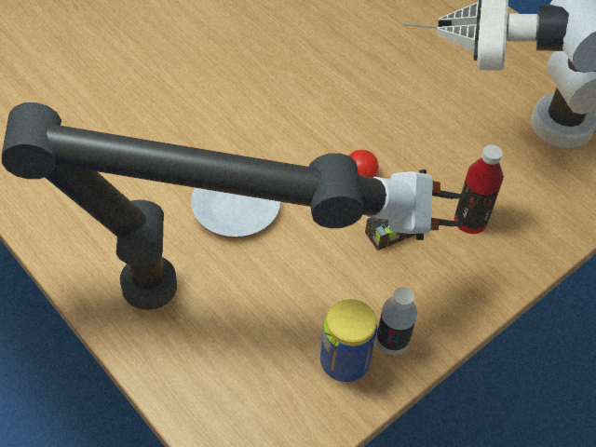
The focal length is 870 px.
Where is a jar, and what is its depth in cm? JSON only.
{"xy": [348, 340], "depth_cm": 121.4}
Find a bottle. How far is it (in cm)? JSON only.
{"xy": [397, 322], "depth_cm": 126.9}
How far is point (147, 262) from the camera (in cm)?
127.9
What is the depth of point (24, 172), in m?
1.105
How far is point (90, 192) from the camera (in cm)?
116.8
